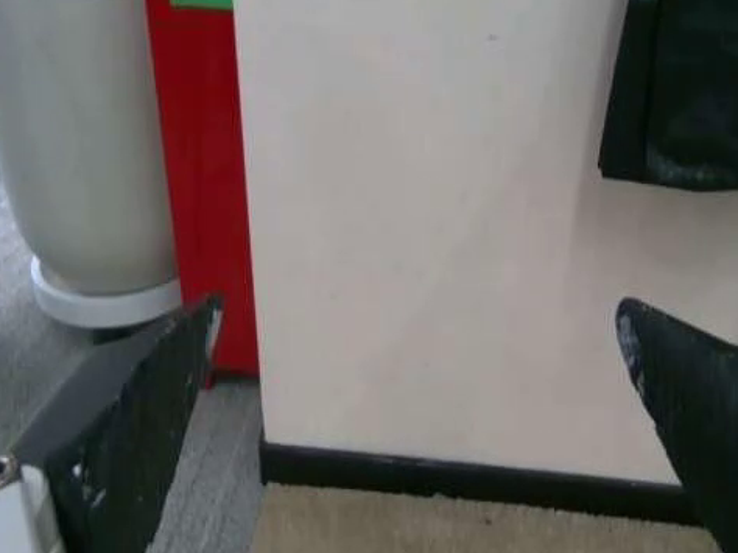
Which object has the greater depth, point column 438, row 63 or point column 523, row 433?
Point column 523, row 433
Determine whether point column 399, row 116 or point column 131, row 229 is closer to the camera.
Point column 399, row 116
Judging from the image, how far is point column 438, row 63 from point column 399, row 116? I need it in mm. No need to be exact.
Roughly 59 mm
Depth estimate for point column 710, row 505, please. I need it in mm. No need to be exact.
Roughly 96 mm
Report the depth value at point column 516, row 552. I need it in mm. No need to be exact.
Roughly 683 mm
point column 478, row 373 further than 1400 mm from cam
No
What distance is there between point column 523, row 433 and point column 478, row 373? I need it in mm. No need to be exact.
Roughly 101 mm
